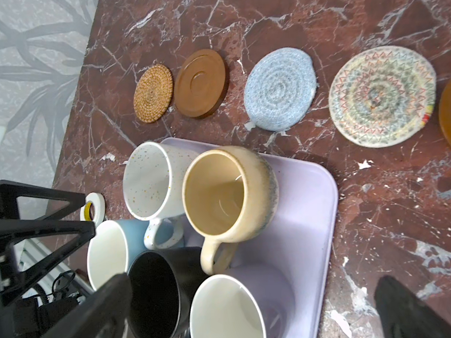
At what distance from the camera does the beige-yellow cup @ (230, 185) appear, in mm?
approx. 322 millimeters
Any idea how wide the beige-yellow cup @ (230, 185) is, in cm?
approx. 10.1 centimeters
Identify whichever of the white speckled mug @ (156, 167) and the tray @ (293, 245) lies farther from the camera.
the white speckled mug
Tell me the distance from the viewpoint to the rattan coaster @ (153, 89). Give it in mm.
approx. 476 millimeters
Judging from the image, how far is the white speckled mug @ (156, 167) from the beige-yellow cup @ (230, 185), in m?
approx. 0.115 meters
